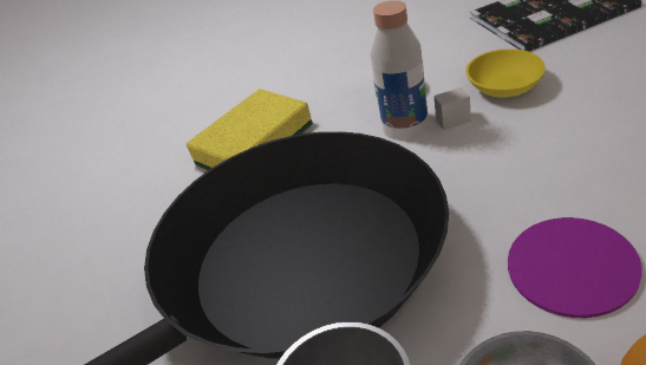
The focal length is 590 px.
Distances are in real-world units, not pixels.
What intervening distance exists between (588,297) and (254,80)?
1.603ft

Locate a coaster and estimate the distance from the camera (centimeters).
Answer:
(574, 267), 42.5 centimeters

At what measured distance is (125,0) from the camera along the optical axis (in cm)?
104.1

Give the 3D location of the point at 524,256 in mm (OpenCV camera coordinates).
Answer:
(158, 58, 443)

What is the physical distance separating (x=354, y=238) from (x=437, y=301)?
3.85 inches

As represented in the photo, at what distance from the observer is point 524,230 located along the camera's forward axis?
464mm

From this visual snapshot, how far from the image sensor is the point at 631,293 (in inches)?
15.61

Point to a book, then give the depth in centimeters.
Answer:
(554, 11), 72.1 centimeters

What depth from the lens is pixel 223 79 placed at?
0.767m

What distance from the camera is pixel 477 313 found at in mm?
418

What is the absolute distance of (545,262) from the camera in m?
0.434

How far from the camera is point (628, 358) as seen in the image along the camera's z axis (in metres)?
0.309

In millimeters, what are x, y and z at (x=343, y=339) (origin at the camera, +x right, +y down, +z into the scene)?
(12, 92, 340)

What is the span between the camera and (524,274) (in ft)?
1.411
